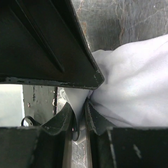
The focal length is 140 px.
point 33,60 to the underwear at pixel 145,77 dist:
7.7 cm
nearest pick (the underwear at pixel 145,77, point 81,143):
the underwear at pixel 145,77
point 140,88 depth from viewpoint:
10.3 cm
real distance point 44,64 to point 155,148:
6.8 cm
